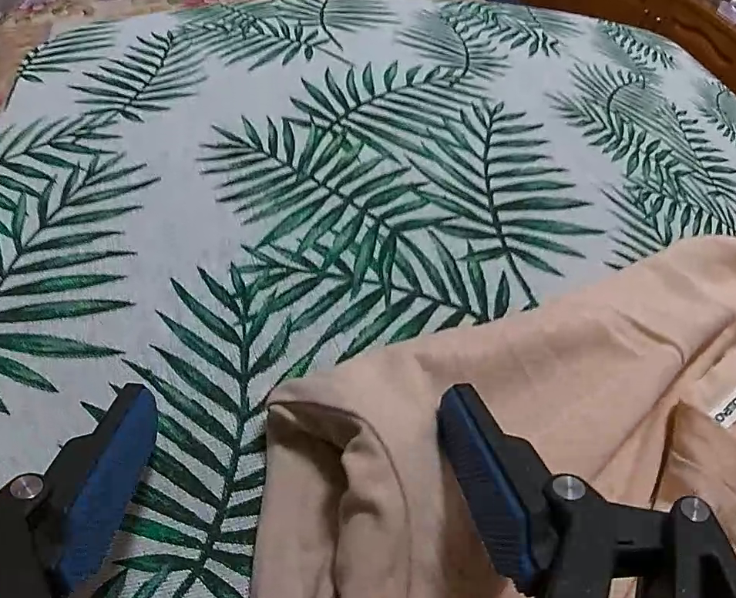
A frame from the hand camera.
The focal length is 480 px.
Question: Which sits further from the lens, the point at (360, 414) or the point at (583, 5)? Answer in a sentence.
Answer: The more distant is the point at (583, 5).

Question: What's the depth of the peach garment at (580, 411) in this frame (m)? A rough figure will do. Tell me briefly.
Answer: About 0.12 m from the camera.

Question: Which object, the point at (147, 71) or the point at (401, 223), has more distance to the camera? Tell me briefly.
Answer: The point at (147, 71).

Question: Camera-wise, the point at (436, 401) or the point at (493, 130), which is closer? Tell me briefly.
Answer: The point at (436, 401), it seems.

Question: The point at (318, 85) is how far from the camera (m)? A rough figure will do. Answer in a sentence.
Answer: The point at (318, 85) sits about 0.22 m away.

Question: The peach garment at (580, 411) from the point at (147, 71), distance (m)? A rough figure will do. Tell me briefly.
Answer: Around 0.25 m.

